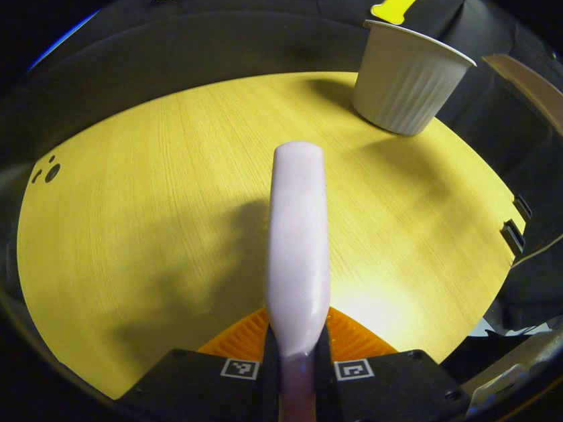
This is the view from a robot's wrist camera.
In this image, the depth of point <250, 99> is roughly 332 mm.
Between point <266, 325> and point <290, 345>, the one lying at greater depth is point <266, 325>.
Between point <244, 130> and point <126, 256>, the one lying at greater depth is point <244, 130>.
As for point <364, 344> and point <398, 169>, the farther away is point <398, 169>.
